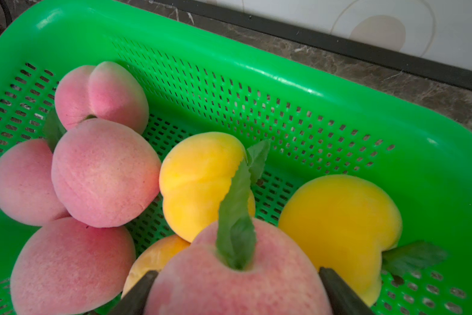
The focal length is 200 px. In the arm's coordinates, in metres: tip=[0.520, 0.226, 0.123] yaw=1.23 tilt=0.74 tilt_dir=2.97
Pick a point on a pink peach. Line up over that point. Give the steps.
Pink peach: at (233, 307)
Going straight down, the gripper lands at: (241, 280)
Gap right in the image: about 0.003 m
Gap up in the image: about 0.002 m
Image right, in the arm's axes = (cos(yaw), sin(yaw)) = (cos(1.23), sin(1.23)) = (0.334, 0.942)
Image up, in the arm's axes = (-sin(yaw), cos(yaw)) = (-0.942, 0.334)
Move = gap right * image right + gap up * image up = 0.003 * (0.334, 0.942) + 0.002 * (-0.942, 0.334) = (-0.001, 0.003) m
Goal = tip + move = (0.520, 0.226) + (-0.001, 0.003) = (0.519, 0.229) m
Distance to move = sqrt((-0.001)^2 + 0.003^2) = 0.003 m
Already lined up (within 0.02 m)? 0.003 < 0.02, so yes
